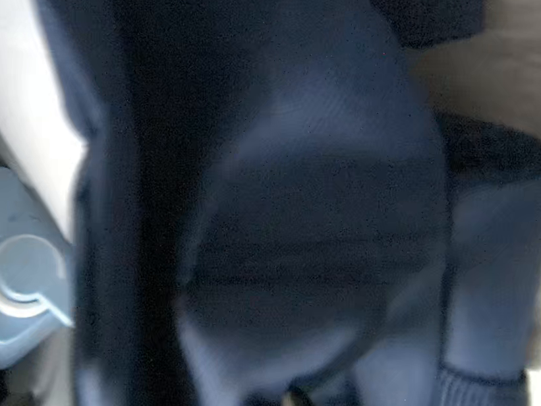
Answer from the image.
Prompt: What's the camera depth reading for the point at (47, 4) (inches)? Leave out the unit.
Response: 3

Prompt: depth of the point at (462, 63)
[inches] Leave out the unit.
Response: 5

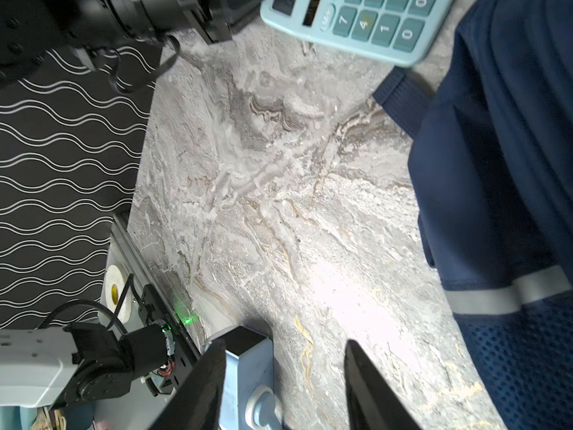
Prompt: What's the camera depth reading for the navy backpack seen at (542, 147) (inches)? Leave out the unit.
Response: 4

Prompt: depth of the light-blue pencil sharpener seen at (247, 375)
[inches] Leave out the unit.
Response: 10

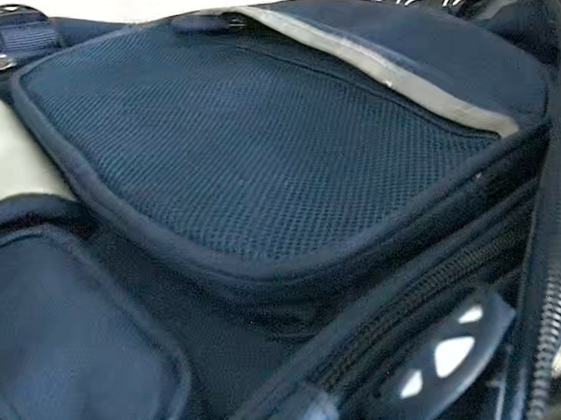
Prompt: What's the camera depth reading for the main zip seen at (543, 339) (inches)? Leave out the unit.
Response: 4

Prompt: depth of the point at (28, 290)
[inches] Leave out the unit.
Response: 8

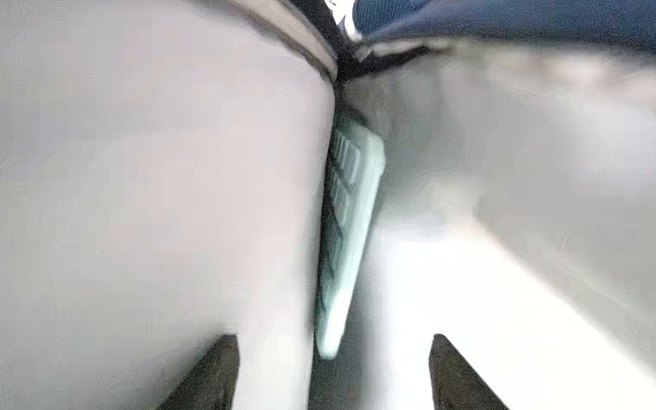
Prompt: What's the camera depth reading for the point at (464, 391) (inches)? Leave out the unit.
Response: 3

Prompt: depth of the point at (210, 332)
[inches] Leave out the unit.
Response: 4

